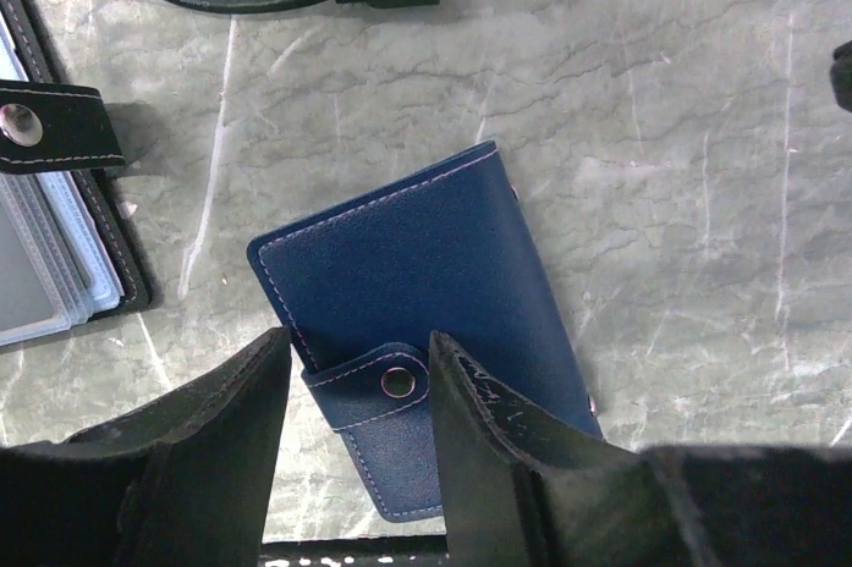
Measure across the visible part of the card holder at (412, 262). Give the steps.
Physical span ≈ 7.6 cm
Edges: (311, 391), (551, 290)
Span in the image = √((551 − 311)² + (391 − 290)²) = 260 px
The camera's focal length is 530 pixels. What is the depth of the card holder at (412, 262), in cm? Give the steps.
Depth = focal length × physical span / span in the image = 530 × 7.6 / 260 = 15.5 cm
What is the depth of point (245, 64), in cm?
15.2
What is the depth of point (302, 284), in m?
0.147
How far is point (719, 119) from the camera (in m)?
0.150
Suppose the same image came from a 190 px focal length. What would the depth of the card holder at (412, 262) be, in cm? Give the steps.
Depth = focal length × physical span / span in the image = 190 × 7.6 / 260 = 5.6 cm
